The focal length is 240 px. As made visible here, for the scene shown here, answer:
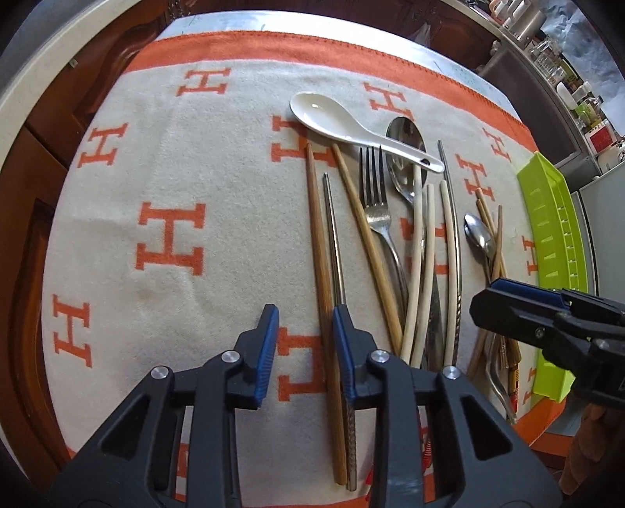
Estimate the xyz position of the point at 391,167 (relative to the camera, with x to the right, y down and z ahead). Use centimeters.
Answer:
(6.1, -5.6, 15.7)

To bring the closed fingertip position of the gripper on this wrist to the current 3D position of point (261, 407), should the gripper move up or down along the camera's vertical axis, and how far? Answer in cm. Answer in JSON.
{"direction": "down", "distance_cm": 5.7}

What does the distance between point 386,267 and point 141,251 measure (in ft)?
0.51

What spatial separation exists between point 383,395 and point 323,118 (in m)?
0.18

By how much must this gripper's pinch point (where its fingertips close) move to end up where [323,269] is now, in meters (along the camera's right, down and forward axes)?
(0.010, -0.021, 0.006)

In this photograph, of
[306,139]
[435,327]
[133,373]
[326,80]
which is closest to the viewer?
[133,373]

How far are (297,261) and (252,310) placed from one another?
0.124ft

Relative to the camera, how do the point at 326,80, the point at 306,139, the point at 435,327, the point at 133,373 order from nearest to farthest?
the point at 133,373 → the point at 435,327 → the point at 306,139 → the point at 326,80

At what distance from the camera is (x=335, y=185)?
15.6 centimetres

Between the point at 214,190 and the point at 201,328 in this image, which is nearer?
the point at 201,328

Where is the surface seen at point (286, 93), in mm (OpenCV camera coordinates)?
(-16, -128, 172)

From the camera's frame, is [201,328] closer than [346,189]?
Yes

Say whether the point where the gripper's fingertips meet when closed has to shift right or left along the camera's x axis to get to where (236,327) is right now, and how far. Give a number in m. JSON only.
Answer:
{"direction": "left", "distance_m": 0.038}

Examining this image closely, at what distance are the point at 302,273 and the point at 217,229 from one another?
0.184ft

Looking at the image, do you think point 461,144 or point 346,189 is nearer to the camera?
point 346,189

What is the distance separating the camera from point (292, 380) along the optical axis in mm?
119

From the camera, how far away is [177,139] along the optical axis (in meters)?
0.14

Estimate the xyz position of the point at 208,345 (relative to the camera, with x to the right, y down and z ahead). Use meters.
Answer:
(-0.054, 0.055, 0.117)

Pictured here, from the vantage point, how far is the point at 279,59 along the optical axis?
18.6 cm

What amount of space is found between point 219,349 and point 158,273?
5.7 centimetres

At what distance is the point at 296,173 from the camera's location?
15.3 centimetres

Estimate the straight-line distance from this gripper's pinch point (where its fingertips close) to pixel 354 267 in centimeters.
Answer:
3.9

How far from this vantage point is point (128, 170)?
0.436 feet

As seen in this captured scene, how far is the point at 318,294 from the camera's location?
13.5cm

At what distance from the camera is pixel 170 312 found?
0.385ft

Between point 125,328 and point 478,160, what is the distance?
1.113 ft

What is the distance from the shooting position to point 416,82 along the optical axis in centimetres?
21.5
